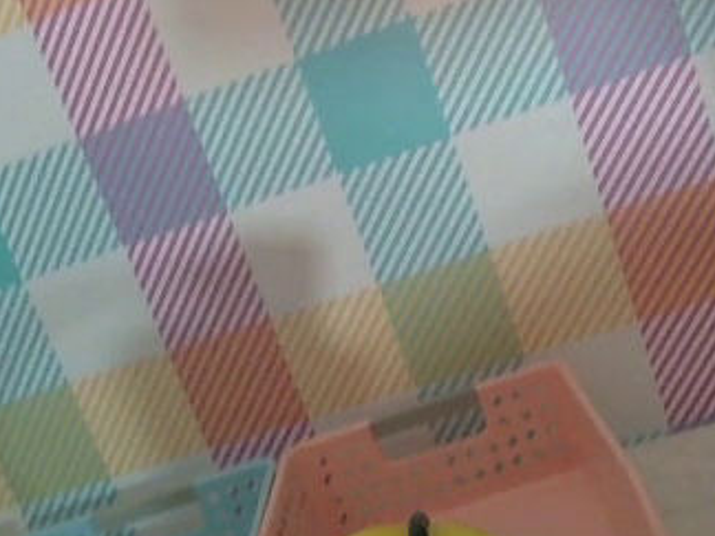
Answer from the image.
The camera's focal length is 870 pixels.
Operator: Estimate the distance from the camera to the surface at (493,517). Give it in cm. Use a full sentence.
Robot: Seen from the camera, the surface at (493,517) lies at a depth of 59.9 cm.
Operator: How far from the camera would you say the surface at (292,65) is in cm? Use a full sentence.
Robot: The z-distance from the camera to the surface at (292,65) is 61.9 cm.
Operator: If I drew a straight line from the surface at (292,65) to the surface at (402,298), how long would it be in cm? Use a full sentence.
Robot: The 3D distance between the surface at (292,65) and the surface at (402,298) comes to 18.9 cm.
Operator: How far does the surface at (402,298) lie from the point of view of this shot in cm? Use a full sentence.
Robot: The surface at (402,298) lies at roughly 65.3 cm from the camera.
